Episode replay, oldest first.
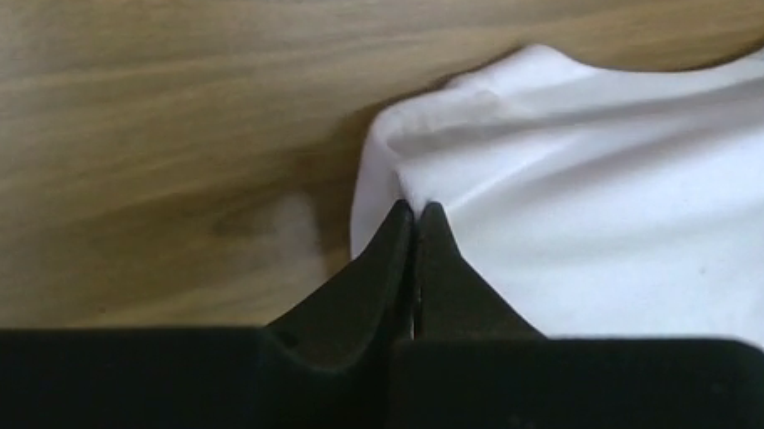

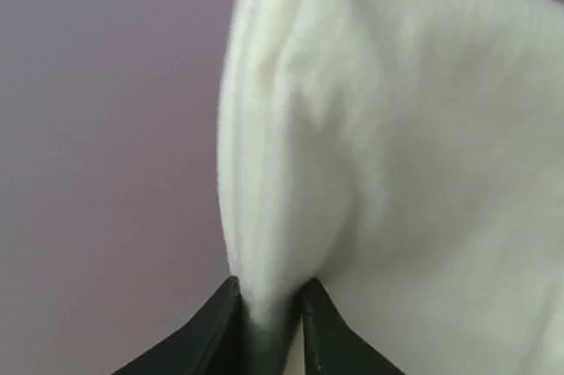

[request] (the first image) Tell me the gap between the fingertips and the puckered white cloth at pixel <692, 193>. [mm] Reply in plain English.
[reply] 102mm away.
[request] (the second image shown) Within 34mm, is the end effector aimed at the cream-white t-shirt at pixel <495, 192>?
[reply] No
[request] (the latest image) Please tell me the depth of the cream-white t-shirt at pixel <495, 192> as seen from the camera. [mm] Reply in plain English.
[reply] Estimated at 212mm.
